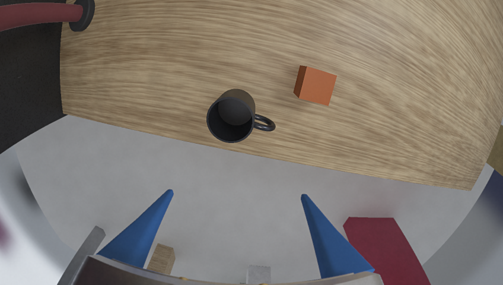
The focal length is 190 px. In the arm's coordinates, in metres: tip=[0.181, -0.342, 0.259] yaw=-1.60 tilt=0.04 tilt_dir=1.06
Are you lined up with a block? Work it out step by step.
Block: pixel (314, 85)
Going straight down, the gripper lands at: (249, 116)
Gap right in the image: about 0.100 m
Gap up in the image: about 0.070 m
Image right, in the arm's axes = (cos(yaw), sin(yaw)) = (cos(-1.60), sin(-1.60)) = (-0.029, -1.000)
Image up, in the arm's axes = (-sin(yaw), cos(yaw)) = (1.000, -0.029)
Move = gap right * image right + gap up * image up = 0.100 * (-0.029, -1.000) + 0.070 * (1.000, -0.029) = (0.067, -0.102) m
Target = tip + move = (0.181, -0.342) + (0.067, -0.102) = (0.248, -0.444) m
Distance to move = sqrt(0.067^2 + (-0.102)^2) = 0.122 m
Lined up (within 0.02 m)? 0.122 >= 0.02, so no
